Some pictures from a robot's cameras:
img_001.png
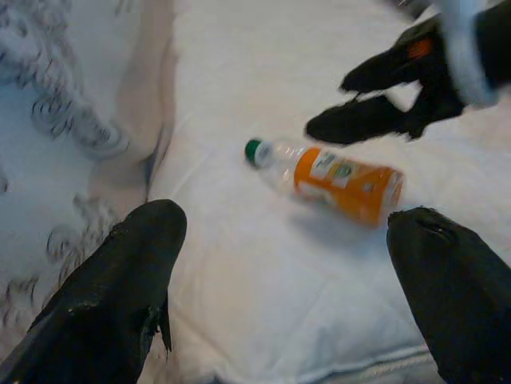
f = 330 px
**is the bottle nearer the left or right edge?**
right

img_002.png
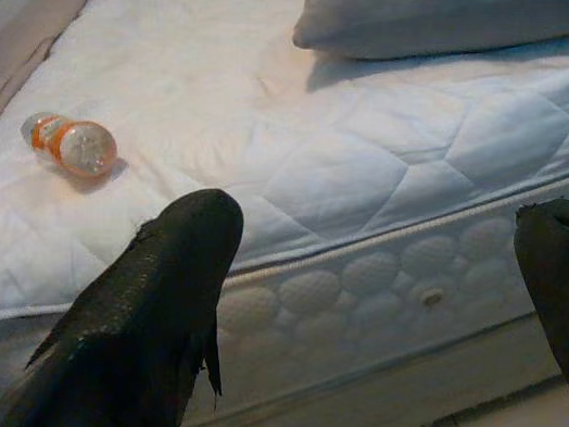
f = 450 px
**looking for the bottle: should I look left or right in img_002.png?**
left

